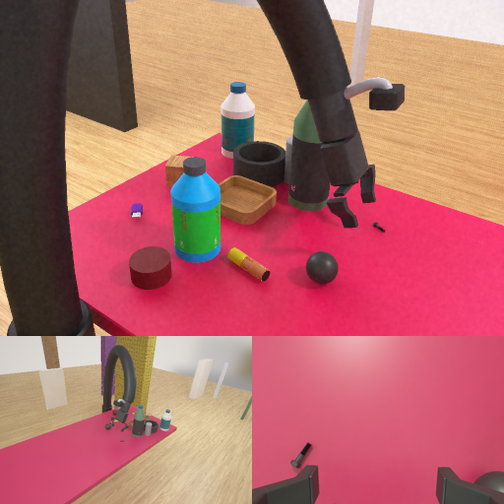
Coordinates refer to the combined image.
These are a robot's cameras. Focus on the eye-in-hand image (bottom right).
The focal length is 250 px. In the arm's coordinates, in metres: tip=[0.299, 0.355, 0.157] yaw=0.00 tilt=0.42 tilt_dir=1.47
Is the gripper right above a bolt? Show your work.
Bolt: at (300, 456)
Spot straight below the gripper: (374, 475)
Offset right in the image ≈ -0.062 m
Offset up in the image ≈ 0.015 m
Image right, in the arm's axes = (cos(yaw), sin(yaw)) = (cos(0.00), sin(0.00)) = (1.000, 0.000)
Image up, in the arm's axes = (-sin(yaw), cos(yaw)) = (0.000, 1.000)
Move = offset right · image right + offset up · image up = -0.062 · (1.000, 0.000) + 0.015 · (0.000, 1.000) = (-0.062, 0.015) m
New position = tip + move = (0.299, 0.355) + (-0.062, 0.015) = (0.237, 0.370) m
Distance to move = √((-0.062)² + 0.015²) = 0.064 m
Lined up (within 0.02 m)? 0.064 ≥ 0.02, so no
